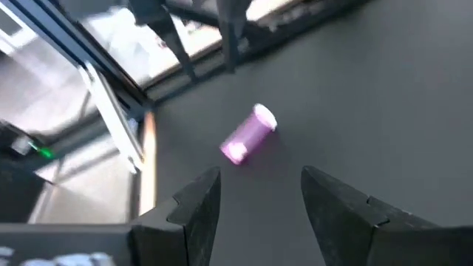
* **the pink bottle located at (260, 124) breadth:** 1.1 inches
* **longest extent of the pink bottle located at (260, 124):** 2.6 inches
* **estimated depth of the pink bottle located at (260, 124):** 9.9 inches
